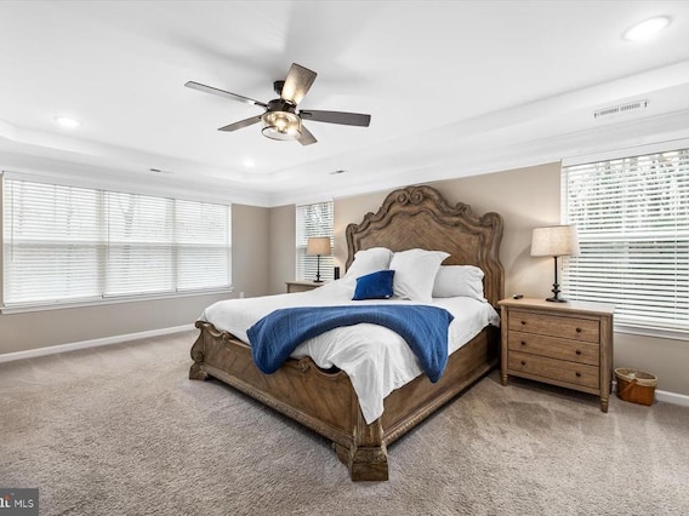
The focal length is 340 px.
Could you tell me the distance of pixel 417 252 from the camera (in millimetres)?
3679

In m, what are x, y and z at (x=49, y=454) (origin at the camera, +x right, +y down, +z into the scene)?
(-1.75, 1.17, 1.98)

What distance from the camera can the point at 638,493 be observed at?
1.68 meters

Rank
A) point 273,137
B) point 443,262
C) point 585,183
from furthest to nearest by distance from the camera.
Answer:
point 443,262
point 585,183
point 273,137

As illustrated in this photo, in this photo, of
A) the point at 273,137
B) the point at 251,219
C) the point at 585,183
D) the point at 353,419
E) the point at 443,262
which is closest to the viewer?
the point at 353,419

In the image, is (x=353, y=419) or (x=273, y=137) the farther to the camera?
(x=273, y=137)

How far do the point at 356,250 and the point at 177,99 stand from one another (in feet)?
9.10

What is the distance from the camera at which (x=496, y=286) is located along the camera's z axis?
139 inches

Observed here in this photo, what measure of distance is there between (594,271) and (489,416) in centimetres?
173

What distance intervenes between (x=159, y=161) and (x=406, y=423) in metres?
4.16

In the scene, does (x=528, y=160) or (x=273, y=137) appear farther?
(x=528, y=160)

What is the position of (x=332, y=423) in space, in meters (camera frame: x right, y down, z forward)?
(-0.07, 1.00, 2.04)

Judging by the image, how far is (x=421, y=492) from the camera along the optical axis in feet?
5.54

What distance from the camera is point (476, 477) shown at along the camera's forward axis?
1.80 m

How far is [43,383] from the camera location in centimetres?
308

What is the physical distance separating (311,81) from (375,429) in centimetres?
206

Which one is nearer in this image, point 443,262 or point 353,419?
point 353,419

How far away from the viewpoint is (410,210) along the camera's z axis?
4.18 m

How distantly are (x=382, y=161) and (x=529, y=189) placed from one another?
167cm

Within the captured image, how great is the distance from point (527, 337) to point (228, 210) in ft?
15.7

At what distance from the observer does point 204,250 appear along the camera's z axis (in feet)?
17.9

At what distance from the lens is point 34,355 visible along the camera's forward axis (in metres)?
3.86

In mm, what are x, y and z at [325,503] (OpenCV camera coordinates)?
(-91, 1183, 1619)
